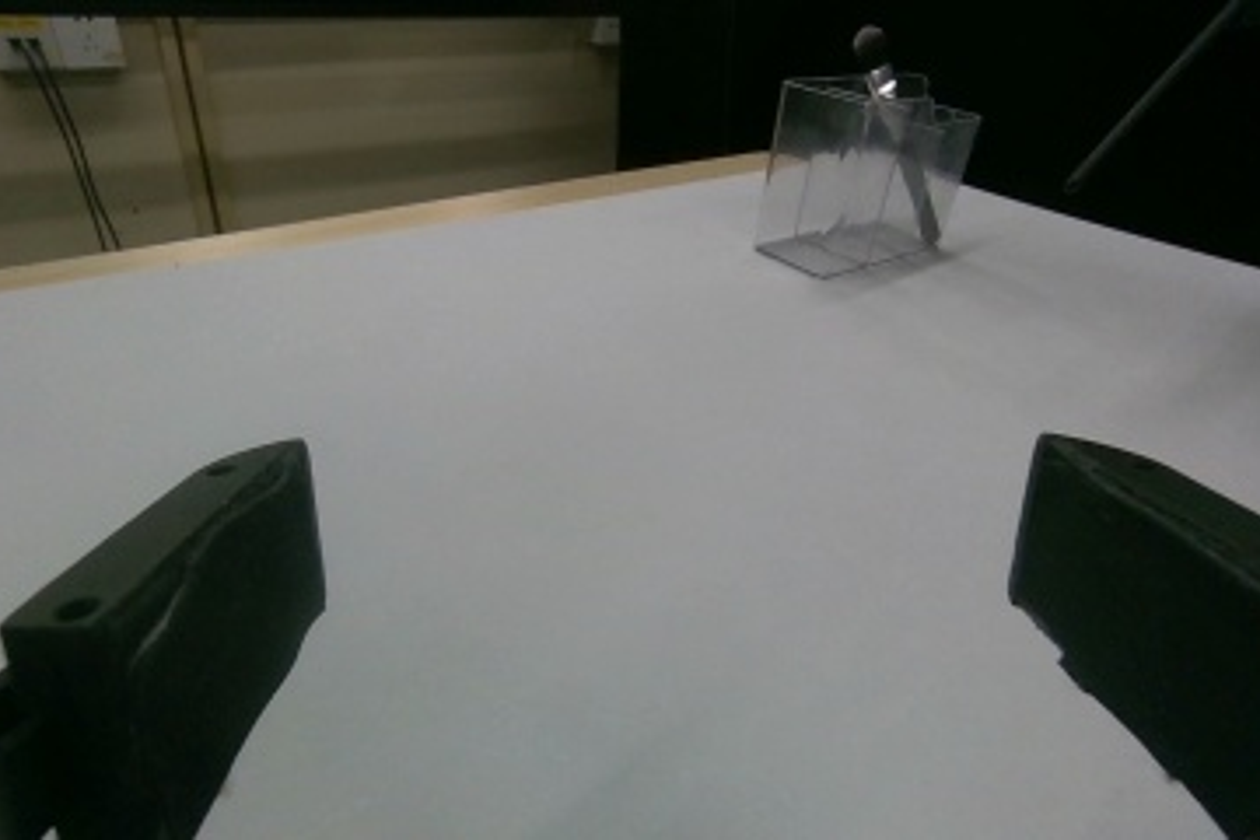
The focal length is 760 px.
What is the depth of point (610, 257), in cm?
45.6
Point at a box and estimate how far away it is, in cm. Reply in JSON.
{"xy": [855, 166], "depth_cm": 41.5}
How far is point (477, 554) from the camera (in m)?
0.24
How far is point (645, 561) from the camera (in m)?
0.24
